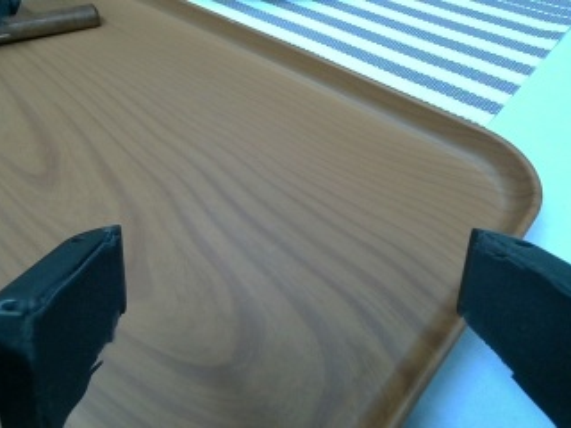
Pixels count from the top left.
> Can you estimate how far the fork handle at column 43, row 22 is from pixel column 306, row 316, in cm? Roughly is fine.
26 cm
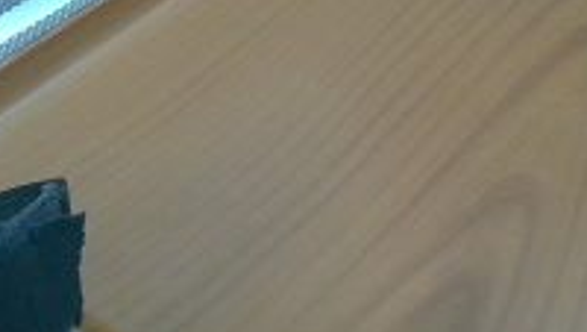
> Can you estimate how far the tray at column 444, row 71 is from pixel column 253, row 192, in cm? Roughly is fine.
8 cm
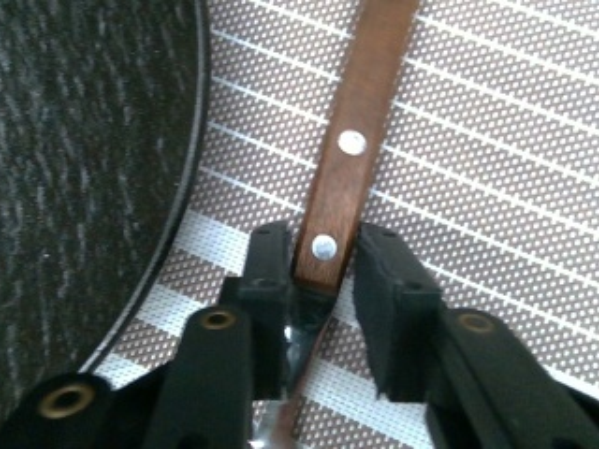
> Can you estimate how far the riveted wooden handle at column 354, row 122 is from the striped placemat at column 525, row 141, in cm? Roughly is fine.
6 cm
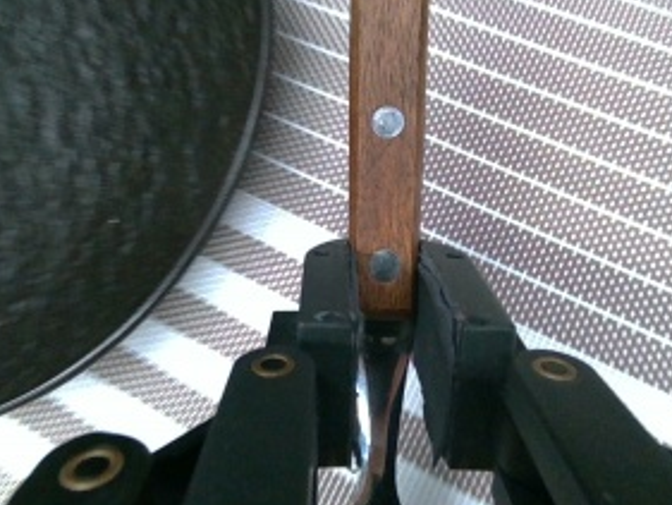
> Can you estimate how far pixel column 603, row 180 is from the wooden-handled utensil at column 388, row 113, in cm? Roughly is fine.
9 cm
